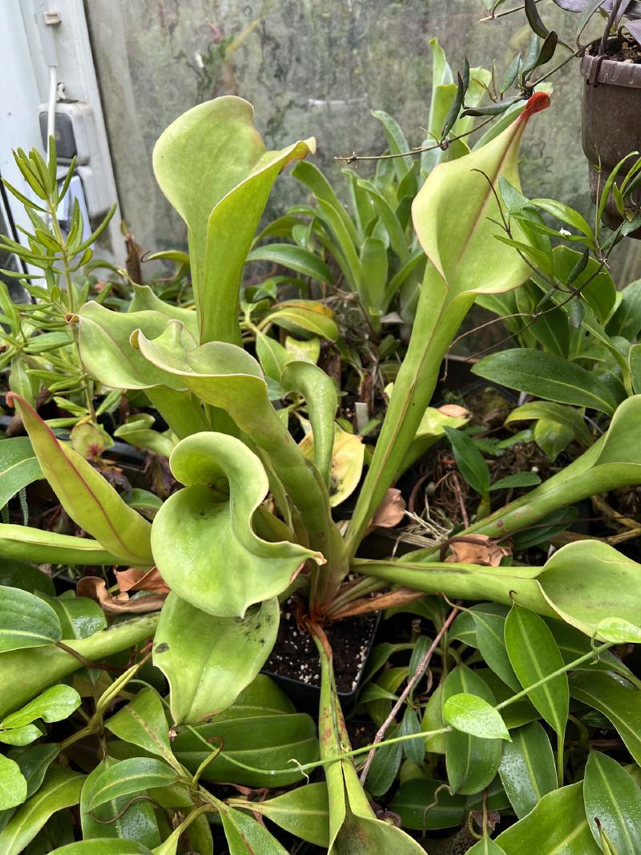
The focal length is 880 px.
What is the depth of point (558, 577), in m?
0.58
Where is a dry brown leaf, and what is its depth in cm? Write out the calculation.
Location: (118, 599)
Edges: (77, 587), (161, 608)
Apparent size = √((161 - 77)² + (608 - 587)²) = 87 px
Physical size ≈ 6.5 cm
Depth = focal length · physical size / apparent size = 880 · 6.5 / 87 = 65.7 cm
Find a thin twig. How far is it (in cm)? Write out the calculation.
Location: (405, 693)
Edges: (360, 782), (455, 608)
Apparent size = √((455 - 360)² + (782 - 608)²) = 198 px
Physical size ≈ 14.3 cm
Depth = focal length · physical size / apparent size = 880 · 14.3 / 198 = 63.6 cm
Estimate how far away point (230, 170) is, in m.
0.61
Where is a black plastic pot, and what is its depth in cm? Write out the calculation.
Location: (312, 692)
Edges: (290, 699), (368, 659)
Apparent size = √((368 - 290)² + (699 - 659)²) = 88 px
Physical size ≈ 6.8 cm
Depth = focal length · physical size / apparent size = 880 · 6.8 / 88 = 68.0 cm
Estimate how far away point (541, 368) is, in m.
0.70
